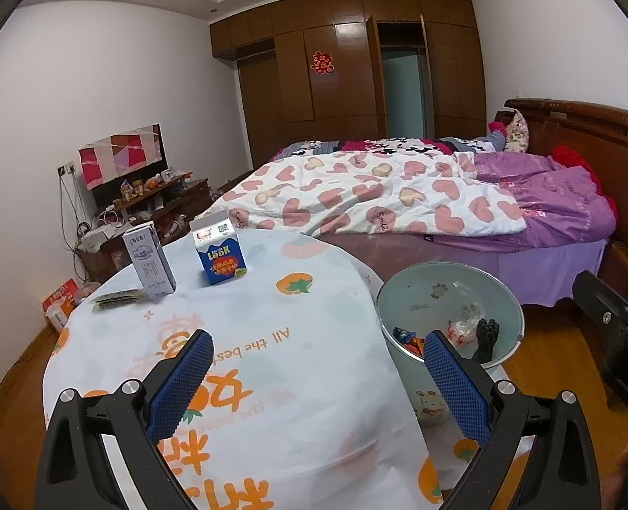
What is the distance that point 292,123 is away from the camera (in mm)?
3279

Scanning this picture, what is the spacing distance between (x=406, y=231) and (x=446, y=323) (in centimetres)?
45.4

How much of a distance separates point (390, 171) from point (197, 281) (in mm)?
1048

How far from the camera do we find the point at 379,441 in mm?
204

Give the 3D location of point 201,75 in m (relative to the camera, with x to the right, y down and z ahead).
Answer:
(-1.545, -2.470, 2.736)

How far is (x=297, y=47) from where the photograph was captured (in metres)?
2.65

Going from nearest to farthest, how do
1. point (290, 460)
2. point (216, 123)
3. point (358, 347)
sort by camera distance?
1. point (290, 460)
2. point (358, 347)
3. point (216, 123)

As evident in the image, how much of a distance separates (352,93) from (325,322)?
3.34 meters

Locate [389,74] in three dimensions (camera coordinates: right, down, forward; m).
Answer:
(1.154, -2.818, 3.248)

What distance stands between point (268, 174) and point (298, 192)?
390 mm

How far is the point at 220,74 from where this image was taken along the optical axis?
10.231 ft

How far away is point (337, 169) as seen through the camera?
1253mm

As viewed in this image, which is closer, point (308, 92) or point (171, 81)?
point (171, 81)

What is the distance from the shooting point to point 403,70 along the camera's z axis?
3.14 metres

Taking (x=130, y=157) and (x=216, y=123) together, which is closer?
(x=130, y=157)

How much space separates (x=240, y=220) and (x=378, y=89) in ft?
9.14

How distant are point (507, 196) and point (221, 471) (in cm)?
113.8

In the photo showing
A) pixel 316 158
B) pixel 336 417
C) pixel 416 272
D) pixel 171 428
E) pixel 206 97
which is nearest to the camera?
pixel 171 428

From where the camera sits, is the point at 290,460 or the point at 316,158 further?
the point at 316,158

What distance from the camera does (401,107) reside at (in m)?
3.47

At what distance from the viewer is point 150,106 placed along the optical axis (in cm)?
204.8

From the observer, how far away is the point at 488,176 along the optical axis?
1.08 metres

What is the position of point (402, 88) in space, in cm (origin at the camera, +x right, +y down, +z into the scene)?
(135.8, -259.0, 330.9)
